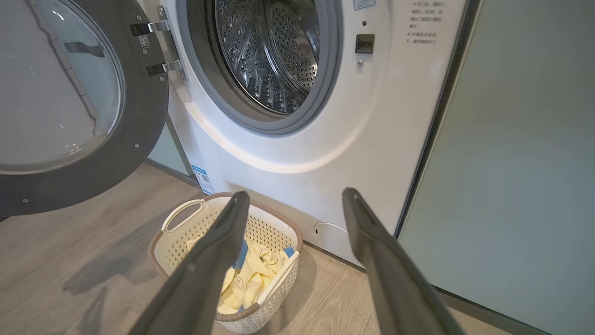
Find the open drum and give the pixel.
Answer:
(269, 56)

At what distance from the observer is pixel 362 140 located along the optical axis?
1.110 feet

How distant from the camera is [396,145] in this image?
314 mm

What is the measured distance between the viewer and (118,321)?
19.25 inches

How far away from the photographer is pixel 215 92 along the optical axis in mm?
482

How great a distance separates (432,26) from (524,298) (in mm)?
434

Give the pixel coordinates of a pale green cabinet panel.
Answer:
[520,163]

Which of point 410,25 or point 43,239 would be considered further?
point 43,239

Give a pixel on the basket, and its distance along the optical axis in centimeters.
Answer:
[181, 216], 54.2 centimeters

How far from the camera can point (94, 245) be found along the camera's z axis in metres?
0.668

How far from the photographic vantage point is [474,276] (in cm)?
37.0

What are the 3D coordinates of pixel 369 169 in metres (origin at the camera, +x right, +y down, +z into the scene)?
(0.115, 0.003, 0.361)

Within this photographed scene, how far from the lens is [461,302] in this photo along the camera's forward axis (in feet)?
1.447

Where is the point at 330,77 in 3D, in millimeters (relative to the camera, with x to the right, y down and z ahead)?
(49, -129, 326)

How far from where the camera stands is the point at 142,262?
2.009 feet

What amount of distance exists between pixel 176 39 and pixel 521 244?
677 mm

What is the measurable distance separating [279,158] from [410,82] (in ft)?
0.963

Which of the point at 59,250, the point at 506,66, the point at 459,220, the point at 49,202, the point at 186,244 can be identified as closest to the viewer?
the point at 506,66

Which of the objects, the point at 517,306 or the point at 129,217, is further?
the point at 129,217

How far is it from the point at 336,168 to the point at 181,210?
37.4 centimetres
